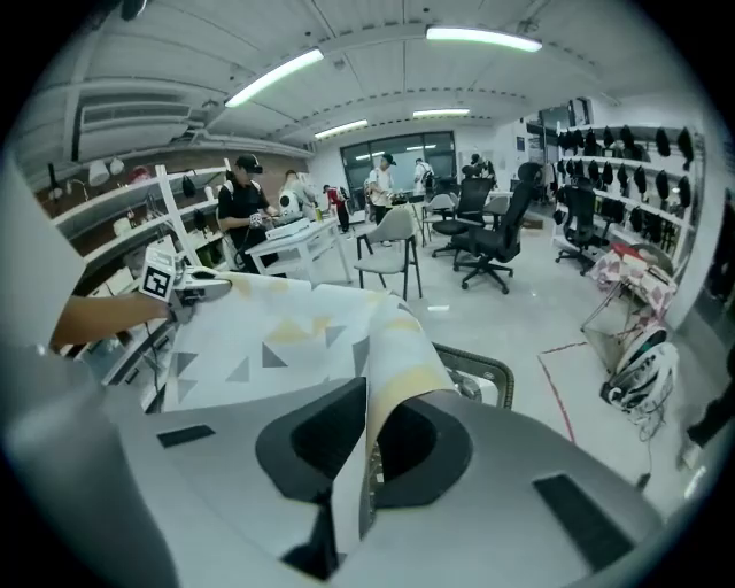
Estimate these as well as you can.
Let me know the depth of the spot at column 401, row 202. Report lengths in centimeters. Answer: About 250 cm
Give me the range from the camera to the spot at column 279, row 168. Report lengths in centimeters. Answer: About 361 cm
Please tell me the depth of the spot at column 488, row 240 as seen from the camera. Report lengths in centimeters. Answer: About 133 cm
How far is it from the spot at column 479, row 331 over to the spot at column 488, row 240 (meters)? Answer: About 0.81 m
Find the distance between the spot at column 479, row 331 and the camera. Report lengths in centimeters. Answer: About 113 cm
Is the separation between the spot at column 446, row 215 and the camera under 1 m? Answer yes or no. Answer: No
